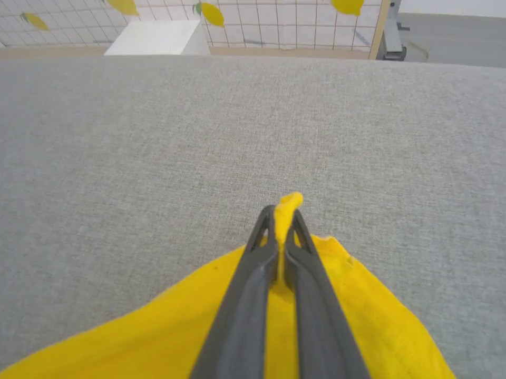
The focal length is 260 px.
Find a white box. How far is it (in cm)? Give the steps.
Location: (156, 39)
Edge pixels: (117, 38), (204, 37)
Size in the image = sqrt((204 - 117)**2 + (38 - 37)**2) = 87 px
Physical size ~ 23.8 cm
Distance = focal length * physical size / size in the image = 260 * 23.8 / 87 = 71.1 cm
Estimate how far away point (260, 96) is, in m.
0.202
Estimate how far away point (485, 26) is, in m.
0.708
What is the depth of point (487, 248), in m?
0.126
